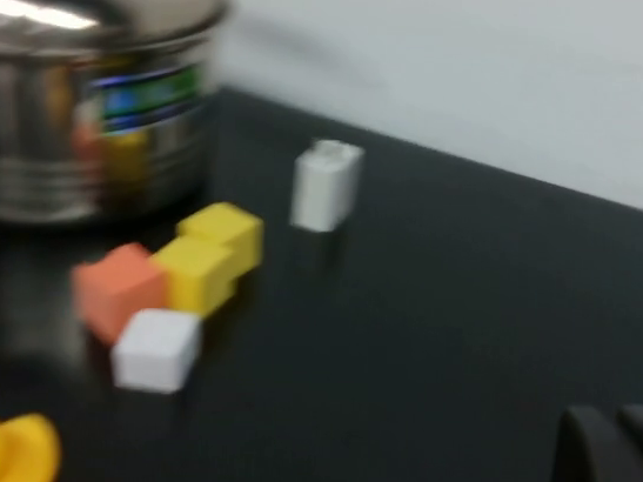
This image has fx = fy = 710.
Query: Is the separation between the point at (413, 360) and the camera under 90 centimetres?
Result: Yep
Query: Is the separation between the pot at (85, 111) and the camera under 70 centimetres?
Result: Yep
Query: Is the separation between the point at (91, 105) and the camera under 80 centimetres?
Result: Yep
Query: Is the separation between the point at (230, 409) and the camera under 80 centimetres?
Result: Yep
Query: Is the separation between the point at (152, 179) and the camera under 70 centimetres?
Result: Yep
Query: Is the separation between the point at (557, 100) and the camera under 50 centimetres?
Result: Nope
